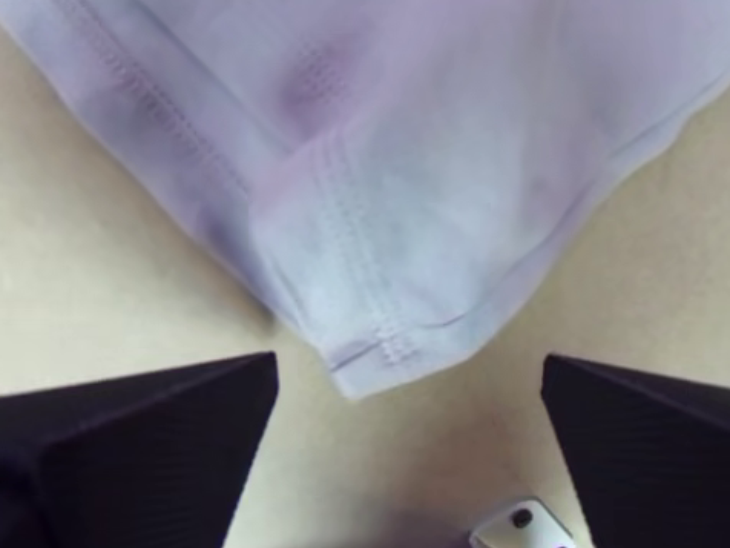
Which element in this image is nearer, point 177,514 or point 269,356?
point 177,514

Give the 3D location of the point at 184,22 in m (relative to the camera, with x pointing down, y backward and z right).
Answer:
(-0.052, -0.098, -0.039)

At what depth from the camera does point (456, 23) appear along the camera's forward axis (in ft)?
0.35

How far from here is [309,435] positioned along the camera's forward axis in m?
0.14

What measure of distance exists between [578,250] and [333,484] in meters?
0.10

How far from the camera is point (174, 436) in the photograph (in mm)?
73

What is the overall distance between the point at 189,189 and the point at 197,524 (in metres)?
0.07

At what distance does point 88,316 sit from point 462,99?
102mm

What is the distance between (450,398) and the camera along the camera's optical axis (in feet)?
0.48

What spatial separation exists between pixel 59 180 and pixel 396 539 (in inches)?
5.81

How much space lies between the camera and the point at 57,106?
0.10m

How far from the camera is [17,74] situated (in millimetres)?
93

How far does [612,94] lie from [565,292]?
5.7 centimetres

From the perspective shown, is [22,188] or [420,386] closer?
[22,188]

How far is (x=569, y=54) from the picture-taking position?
0.12 meters

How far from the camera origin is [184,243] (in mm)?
116

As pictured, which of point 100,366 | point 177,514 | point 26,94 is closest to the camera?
point 177,514

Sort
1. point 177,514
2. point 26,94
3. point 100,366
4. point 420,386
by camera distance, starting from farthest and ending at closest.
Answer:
1. point 420,386
2. point 100,366
3. point 26,94
4. point 177,514

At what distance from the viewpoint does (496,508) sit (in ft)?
0.56

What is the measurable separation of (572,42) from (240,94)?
3.23 inches

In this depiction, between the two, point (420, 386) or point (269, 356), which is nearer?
point (269, 356)

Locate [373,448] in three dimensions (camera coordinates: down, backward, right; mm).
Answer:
(50, -147, 2)

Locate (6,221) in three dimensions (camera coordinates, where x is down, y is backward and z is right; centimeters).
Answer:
(-1.0, -10.4, -8.5)
